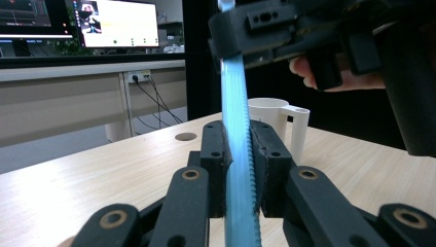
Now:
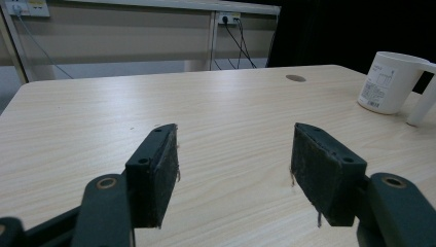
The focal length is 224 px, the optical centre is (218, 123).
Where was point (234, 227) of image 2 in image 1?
out of view
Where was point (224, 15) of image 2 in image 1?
[133, 74]
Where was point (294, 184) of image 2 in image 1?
out of view
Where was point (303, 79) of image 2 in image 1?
[195, 136]
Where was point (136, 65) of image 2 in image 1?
[36, 144]
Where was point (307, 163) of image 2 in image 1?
on the gripper
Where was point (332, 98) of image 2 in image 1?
hidden
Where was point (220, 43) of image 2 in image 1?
[136, 101]
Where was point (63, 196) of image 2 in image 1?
out of view
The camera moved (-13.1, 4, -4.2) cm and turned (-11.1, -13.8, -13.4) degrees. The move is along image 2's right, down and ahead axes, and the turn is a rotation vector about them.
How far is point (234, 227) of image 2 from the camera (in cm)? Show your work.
In image 1: out of view, so can't triangulate
Depth ≈ 18.2 cm
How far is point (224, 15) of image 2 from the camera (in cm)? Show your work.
In image 1: (133, 74)
Lens distortion: small
Without the rotation = (133, 74) rotated by (11.1, 13.8, 13.4) degrees = (205, 17)
Parallax in x = 205 - 224 = -19 px
Pixels from centre = 205 - 218 = -13 px
Depth = (focal length · move right - pixels from centre · move ahead) / parallax = (224 · (-13.1) - (-13) · (-4.2)) / (-19) = (-2934.4 - 54.6) / (-19) = -2989 / (-19) = 157.3 cm
